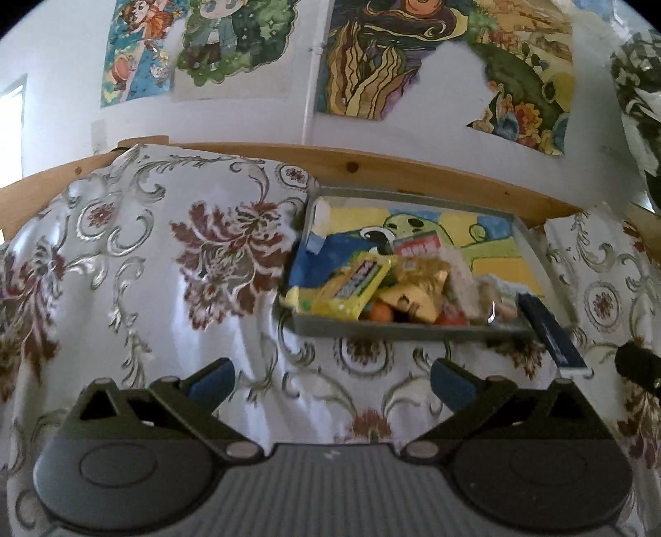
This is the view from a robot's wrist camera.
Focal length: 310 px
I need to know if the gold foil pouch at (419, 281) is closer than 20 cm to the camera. nope
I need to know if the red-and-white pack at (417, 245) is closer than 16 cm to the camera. nope
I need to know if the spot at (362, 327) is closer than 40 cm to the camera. yep
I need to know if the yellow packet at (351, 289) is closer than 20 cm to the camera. nope
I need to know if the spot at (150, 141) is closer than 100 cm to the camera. yep
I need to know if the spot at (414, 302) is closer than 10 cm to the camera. nope
